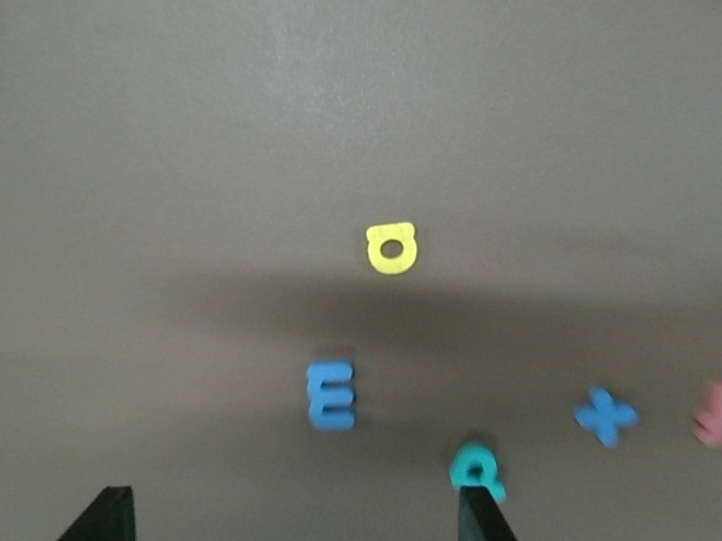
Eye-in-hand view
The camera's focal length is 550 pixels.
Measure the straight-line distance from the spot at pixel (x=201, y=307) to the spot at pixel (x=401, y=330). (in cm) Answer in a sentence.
Measured in 3D, the distance from the spot at pixel (x=201, y=307) to the spot at pixel (x=401, y=330) is 10.6 centimetres.
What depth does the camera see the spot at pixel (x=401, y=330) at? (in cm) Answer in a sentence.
The spot at pixel (x=401, y=330) has a depth from the camera of 29.1 centimetres.
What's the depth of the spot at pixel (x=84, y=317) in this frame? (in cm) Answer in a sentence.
The photo places the spot at pixel (x=84, y=317) at a depth of 28.5 centimetres.
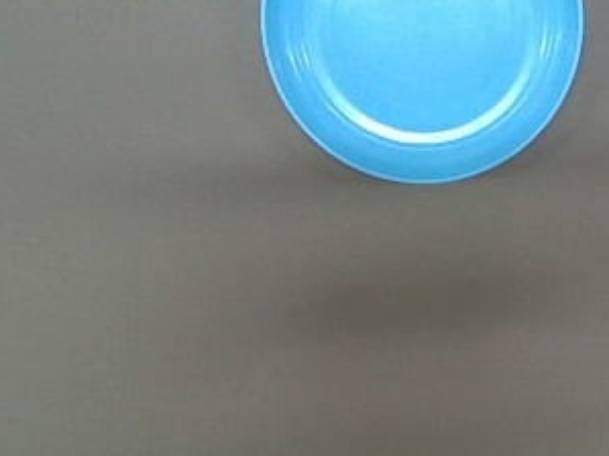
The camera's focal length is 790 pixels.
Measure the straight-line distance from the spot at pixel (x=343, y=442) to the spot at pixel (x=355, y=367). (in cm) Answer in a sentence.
Measured in 3D, the distance from the spot at pixel (x=343, y=442) to the spot at pixel (x=355, y=367) is 6.3 centimetres.
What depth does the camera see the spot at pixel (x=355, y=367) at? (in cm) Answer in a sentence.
The spot at pixel (x=355, y=367) has a depth from the camera of 57.4 centimetres.
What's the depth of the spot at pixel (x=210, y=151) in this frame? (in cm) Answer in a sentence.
The photo places the spot at pixel (x=210, y=151) at a depth of 54.3 centimetres.
